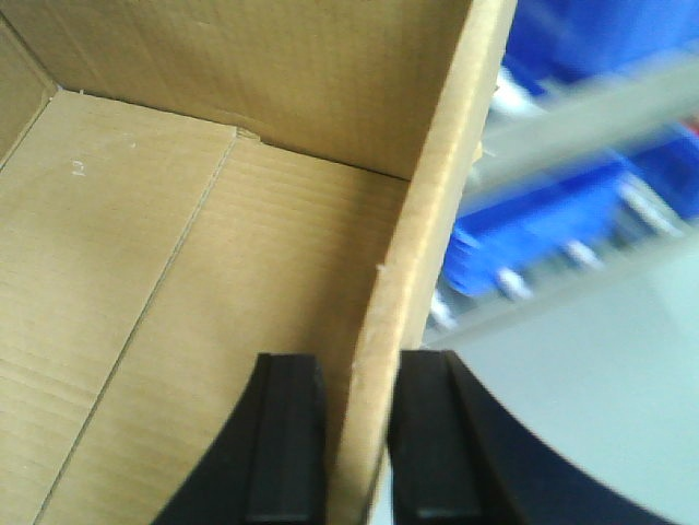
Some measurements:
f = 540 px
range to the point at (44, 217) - 34 cm
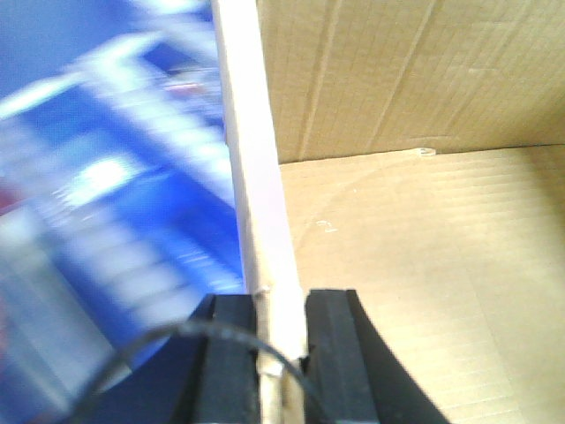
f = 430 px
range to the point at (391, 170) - 36 cm
